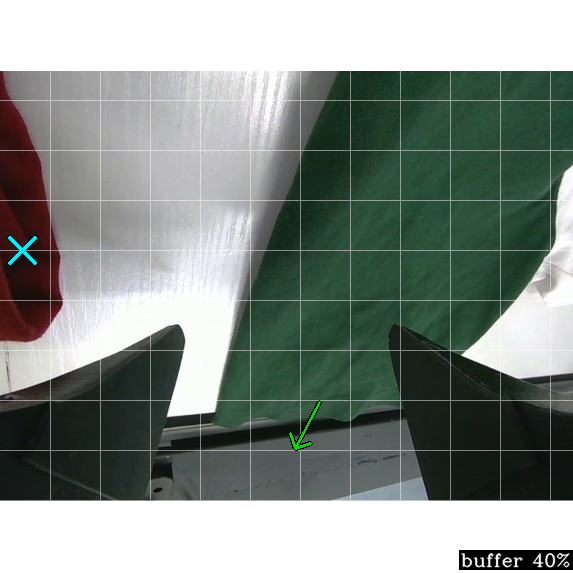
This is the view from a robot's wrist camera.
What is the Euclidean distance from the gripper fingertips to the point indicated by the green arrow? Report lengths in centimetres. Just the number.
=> 17.7
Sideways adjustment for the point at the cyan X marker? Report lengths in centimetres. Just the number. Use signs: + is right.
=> -9.1
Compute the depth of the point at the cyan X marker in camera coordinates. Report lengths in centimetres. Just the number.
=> 12.1
